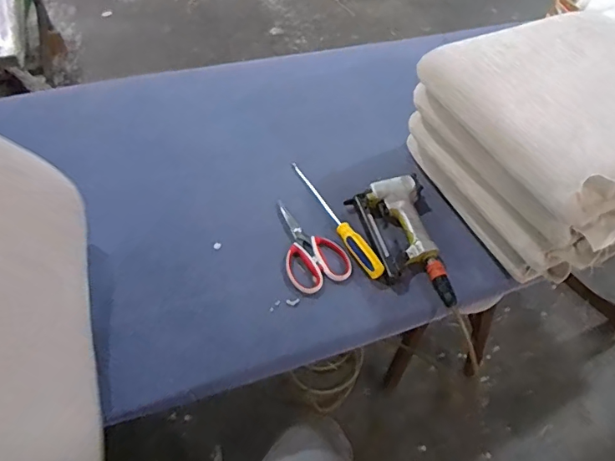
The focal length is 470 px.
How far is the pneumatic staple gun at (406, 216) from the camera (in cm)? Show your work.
Opposite edges: (381, 179), (454, 309)
Actual size across the line of sight ≈ 25.0 cm
Size in pixels = √((454 − 381)² + (309 − 179)²) = 149 px
Distance = focal length × actual size / size in pixels = 470 × 25.0 / 149 = 78.9 cm
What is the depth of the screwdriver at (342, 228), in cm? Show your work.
Opposite edges: (291, 165), (382, 275)
Actual size across the line of sight ≈ 25.3 cm
Size in pixels = √((382 − 291)² + (275 − 165)²) = 143 px
Distance = focal length × actual size / size in pixels = 470 × 25.3 / 143 = 83.2 cm
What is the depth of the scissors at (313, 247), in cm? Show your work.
Opposite edges: (275, 205), (351, 263)
Actual size across the line of sight ≈ 16.0 cm
Size in pixels = √((351 − 275)² + (263 − 205)²) = 96 px
Distance = focal length × actual size / size in pixels = 470 × 16.0 / 96 = 78.3 cm
